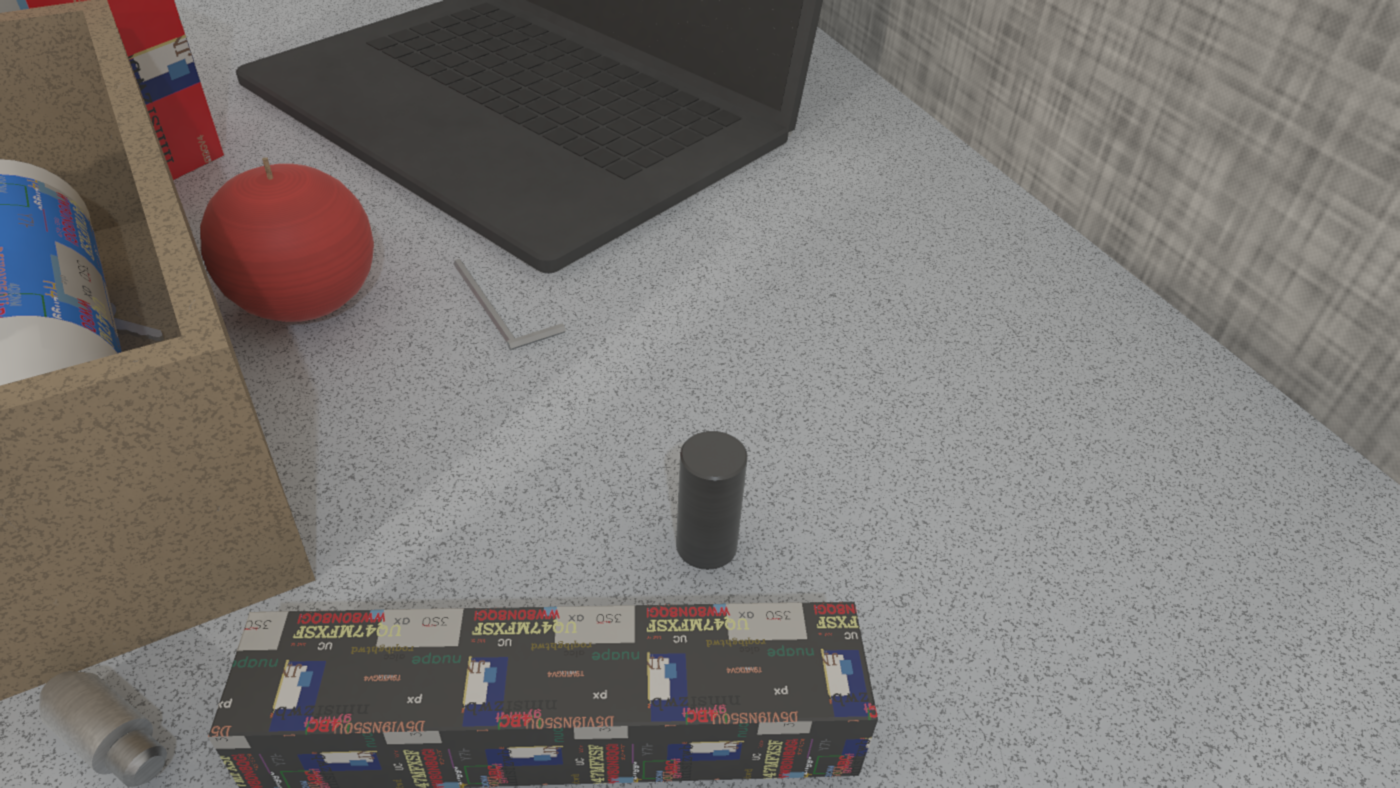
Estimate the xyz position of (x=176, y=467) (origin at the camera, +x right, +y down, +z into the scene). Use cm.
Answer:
(-17.0, 2.4, 31.6)

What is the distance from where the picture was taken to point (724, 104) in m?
0.663

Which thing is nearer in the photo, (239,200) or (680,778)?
(680,778)

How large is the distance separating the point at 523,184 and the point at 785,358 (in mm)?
201

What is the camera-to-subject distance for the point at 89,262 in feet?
1.432

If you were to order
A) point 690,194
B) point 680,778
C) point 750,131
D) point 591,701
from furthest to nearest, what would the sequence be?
point 750,131, point 690,194, point 680,778, point 591,701

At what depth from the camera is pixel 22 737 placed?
0.329 meters

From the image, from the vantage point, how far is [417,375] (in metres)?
0.469

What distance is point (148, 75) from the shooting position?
1.790ft

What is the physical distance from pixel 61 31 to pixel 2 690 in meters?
0.318

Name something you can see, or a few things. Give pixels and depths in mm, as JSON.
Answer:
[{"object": "cylinder", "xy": [710, 499], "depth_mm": 363}, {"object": "laptop", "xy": [553, 107], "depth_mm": 647}]

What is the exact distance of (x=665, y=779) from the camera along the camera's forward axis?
12.85 inches

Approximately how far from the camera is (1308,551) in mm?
415

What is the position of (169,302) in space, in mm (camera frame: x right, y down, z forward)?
(-271, -47, 496)

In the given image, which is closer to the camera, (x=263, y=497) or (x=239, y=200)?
(x=263, y=497)

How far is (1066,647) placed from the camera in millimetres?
374

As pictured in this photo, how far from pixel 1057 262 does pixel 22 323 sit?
50.7 cm

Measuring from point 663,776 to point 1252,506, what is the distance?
289 mm
